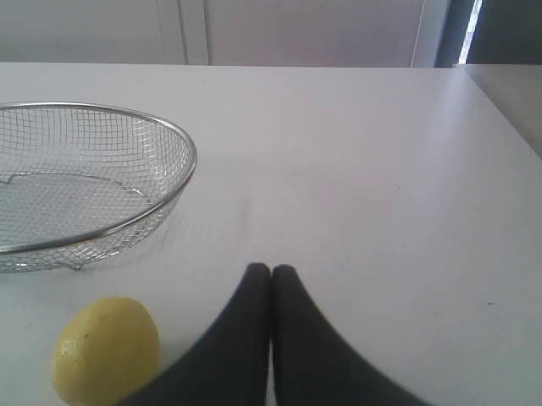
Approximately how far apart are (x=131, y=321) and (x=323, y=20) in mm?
951

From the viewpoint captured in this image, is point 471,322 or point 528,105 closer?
point 471,322

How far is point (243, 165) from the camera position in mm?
455

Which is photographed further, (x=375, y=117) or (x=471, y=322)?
(x=375, y=117)

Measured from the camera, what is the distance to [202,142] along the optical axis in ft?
1.637

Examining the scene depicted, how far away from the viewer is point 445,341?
0.276 meters

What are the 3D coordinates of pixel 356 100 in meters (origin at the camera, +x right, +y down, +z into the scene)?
(0.122, -0.120, 0.591)

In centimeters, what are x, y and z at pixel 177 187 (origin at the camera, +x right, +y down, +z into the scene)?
(-7.0, 0.2, 31.4)

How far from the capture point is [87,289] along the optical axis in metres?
0.317

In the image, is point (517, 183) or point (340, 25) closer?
point (517, 183)

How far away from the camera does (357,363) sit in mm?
70

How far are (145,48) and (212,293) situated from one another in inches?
37.65

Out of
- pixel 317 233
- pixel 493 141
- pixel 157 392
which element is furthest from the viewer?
pixel 493 141

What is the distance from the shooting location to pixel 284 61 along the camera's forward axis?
3.638 feet

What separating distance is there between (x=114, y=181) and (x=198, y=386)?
1.288ft

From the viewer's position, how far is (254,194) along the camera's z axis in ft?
1.346

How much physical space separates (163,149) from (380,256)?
21.9cm

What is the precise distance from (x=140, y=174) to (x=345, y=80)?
1.219ft

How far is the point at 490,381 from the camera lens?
0.830ft

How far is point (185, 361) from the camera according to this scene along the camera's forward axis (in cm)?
7.3

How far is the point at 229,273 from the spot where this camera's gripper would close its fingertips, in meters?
0.212

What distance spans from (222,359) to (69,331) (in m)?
0.202

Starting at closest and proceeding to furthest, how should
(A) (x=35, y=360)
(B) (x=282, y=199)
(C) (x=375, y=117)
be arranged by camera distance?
(A) (x=35, y=360), (B) (x=282, y=199), (C) (x=375, y=117)

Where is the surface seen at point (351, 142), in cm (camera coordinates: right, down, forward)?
(9.6, -5.1, 49.3)

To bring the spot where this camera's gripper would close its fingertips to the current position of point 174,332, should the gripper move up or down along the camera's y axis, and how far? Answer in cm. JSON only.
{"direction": "down", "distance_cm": 6.6}

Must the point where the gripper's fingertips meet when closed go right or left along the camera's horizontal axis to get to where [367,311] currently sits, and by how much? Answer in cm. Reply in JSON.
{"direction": "right", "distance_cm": 6.7}

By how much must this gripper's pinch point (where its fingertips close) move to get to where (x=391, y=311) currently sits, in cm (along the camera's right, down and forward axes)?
(8.4, 5.5, 17.5)
